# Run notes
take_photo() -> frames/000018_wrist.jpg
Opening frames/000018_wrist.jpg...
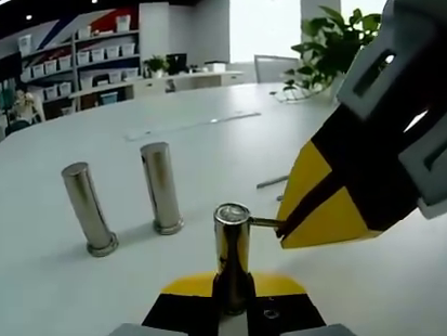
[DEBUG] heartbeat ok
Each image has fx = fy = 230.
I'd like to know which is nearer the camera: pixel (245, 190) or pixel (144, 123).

Closer: pixel (245, 190)

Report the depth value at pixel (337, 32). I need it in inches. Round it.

Around 25 inches.

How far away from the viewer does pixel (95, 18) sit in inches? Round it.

152 inches.

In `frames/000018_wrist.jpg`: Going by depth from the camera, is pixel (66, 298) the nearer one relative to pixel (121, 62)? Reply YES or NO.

YES.

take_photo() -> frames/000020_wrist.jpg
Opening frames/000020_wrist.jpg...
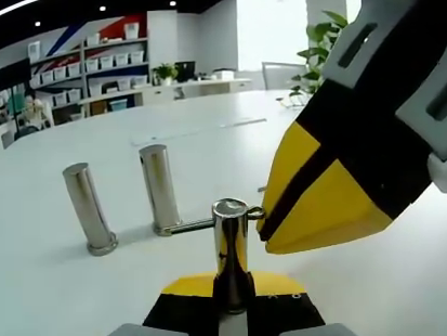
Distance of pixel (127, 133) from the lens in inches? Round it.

19 inches, roughly.

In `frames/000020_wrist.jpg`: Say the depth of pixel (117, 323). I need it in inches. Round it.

Approximately 4 inches.

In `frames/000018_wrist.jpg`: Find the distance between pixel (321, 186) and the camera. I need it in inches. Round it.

Approximately 4 inches.

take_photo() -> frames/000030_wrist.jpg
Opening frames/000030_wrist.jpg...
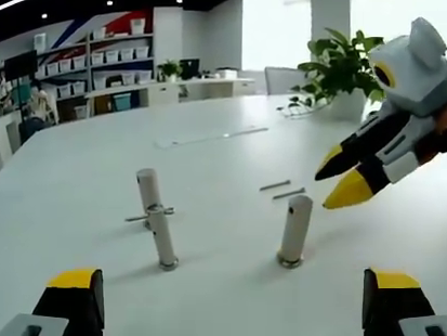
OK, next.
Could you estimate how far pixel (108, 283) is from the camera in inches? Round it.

Its depth is about 7 inches.

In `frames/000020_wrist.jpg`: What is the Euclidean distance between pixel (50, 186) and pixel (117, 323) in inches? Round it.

Roughly 10 inches in a straight line.

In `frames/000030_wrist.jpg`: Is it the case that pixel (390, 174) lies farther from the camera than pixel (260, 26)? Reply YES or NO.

NO.

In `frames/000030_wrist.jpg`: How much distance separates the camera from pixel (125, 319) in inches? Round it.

5 inches, roughly.

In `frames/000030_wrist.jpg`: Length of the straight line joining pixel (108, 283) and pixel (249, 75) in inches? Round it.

174 inches

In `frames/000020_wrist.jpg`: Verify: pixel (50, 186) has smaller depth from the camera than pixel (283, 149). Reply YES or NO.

NO.

